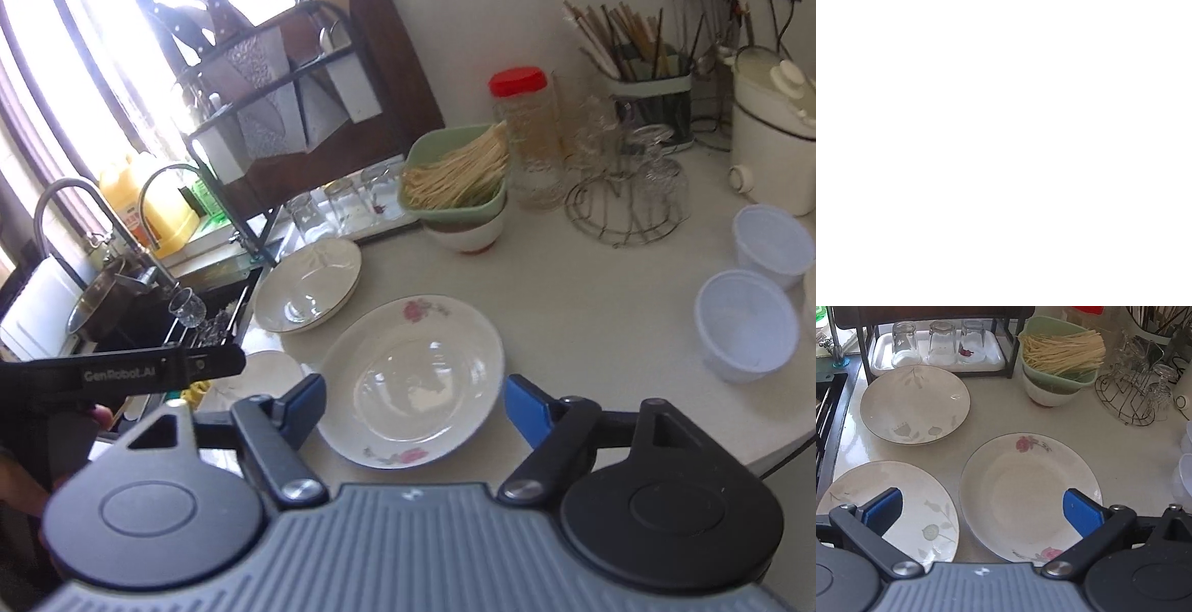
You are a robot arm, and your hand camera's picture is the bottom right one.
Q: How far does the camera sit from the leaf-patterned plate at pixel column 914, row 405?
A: It's roughly 43.4 cm from the lens.
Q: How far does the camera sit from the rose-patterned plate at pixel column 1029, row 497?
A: It's roughly 37.5 cm from the lens.
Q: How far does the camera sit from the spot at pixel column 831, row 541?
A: It's roughly 8.2 cm from the lens.
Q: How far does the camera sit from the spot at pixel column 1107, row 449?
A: It's roughly 46.3 cm from the lens.
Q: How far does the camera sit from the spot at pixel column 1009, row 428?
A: It's roughly 44.8 cm from the lens.
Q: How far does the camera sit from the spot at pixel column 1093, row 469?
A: It's roughly 43.3 cm from the lens.
